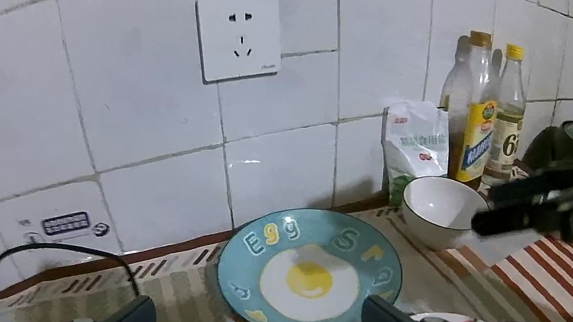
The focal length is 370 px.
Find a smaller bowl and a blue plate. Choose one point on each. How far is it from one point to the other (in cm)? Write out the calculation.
Smaller bowl: pixel (440, 207), depth ≈ 46.0 cm
Blue plate: pixel (298, 271), depth ≈ 41.4 cm
Gap in the image plane ≈ 21.9 cm
Depth gap = 46.0 - 41.4 = 4.6 cm
Straight-line distance = sqrt(gap in the image plane^2 + depth gap^2) = sqrt(21.9^2 + 4.6^2) = 22.4 cm
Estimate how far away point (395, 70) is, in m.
0.439
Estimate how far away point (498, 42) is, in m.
0.461
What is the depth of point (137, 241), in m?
0.457
